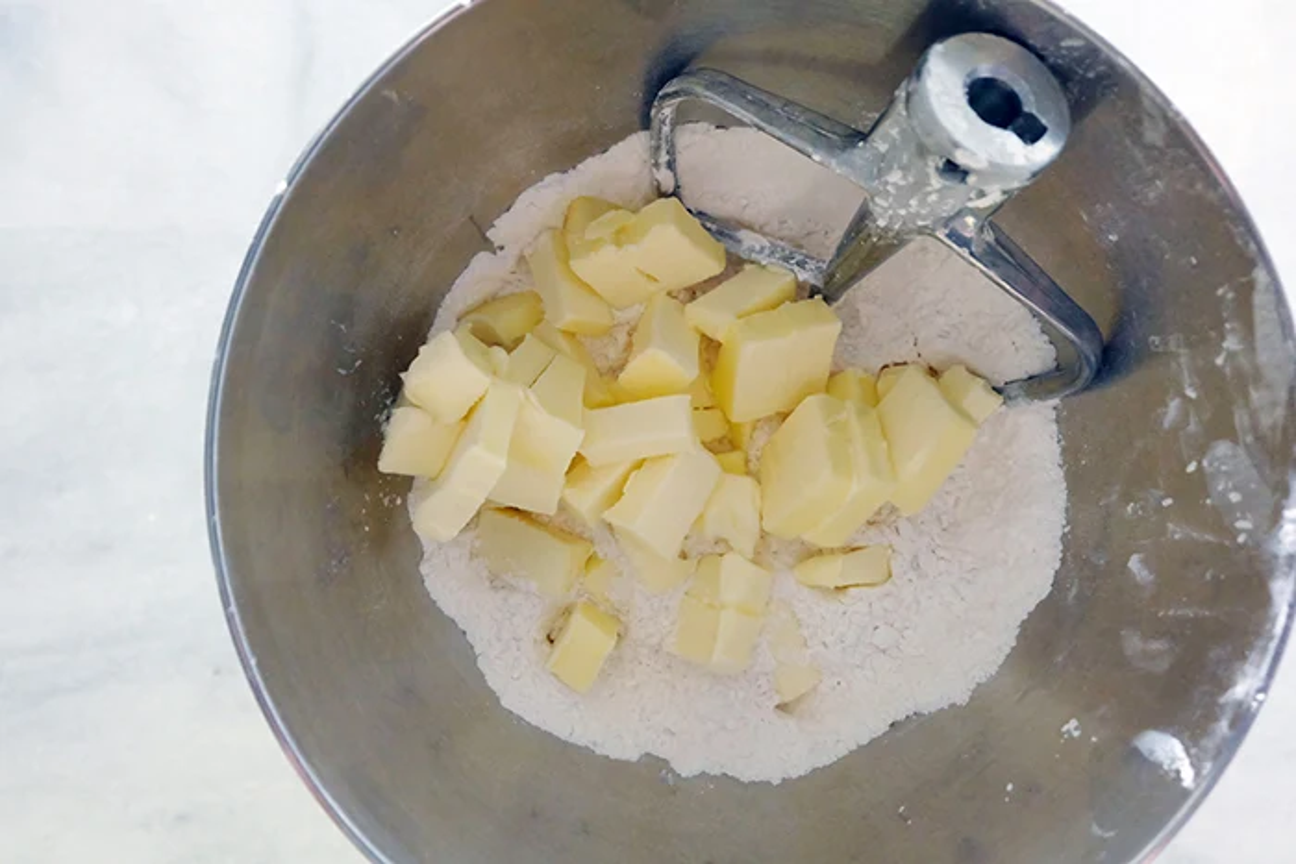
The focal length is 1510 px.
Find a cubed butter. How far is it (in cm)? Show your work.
Location: (471, 465)
Edge pixels: (430, 537), (515, 385)
Size in the image = √((515 - 430)² + (537 - 385)²) = 174 px
Actual size ≈ 3.6 cm
Distance from the camera = focal length · actual size / size in the image = 1510 · 3.6 / 174 = 31.2 cm
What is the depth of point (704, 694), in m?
0.338
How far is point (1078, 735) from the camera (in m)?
0.324
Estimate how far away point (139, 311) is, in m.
0.359
